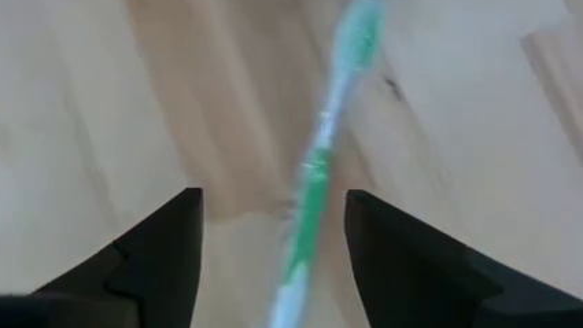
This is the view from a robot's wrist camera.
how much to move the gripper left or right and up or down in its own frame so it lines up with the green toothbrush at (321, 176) Right 2.9 centimetres, then down 3.2 centimetres
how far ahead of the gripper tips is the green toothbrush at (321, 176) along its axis 8.2 centimetres
